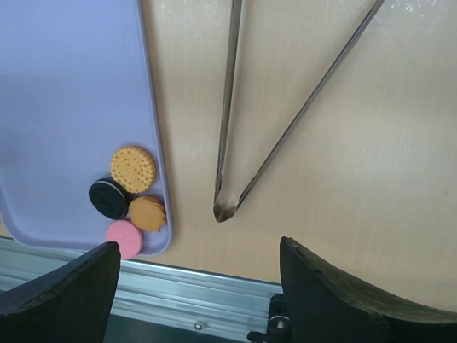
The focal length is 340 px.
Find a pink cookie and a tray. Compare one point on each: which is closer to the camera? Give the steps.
Pink cookie: at (122, 232), depth ~ 36.7 cm
Tray: at (49, 72), depth ~ 32.3 cm
Compare the depths: 32.3 < 36.7
Answer: tray
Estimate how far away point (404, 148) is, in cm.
27.6
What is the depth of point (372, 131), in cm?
27.7
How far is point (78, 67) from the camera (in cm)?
31.3
